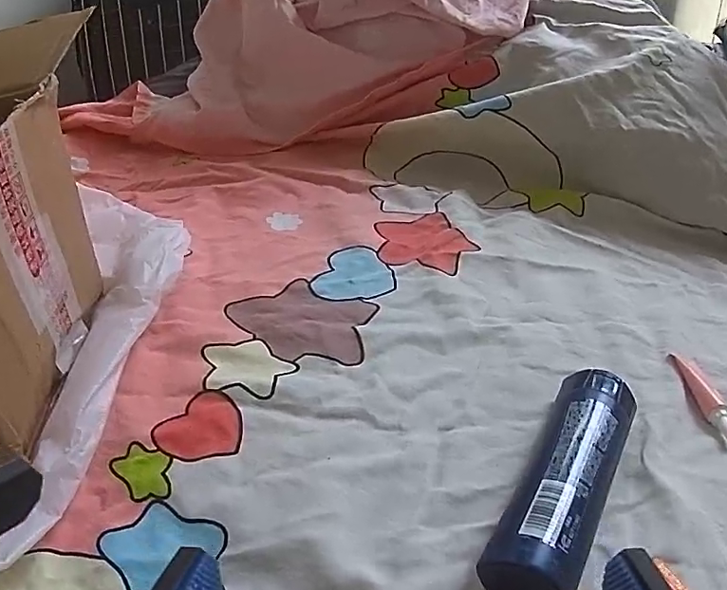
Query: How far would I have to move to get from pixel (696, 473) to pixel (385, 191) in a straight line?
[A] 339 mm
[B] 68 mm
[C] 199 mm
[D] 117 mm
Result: A
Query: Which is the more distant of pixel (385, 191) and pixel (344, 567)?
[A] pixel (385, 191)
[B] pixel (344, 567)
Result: A
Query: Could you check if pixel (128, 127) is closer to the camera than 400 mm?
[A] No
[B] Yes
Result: A
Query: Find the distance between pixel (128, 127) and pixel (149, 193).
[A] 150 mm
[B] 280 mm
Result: A
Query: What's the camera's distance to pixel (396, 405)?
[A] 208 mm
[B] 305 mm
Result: B
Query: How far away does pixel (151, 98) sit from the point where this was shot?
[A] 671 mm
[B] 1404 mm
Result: A
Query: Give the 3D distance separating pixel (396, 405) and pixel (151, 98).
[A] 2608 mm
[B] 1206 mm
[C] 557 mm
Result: C
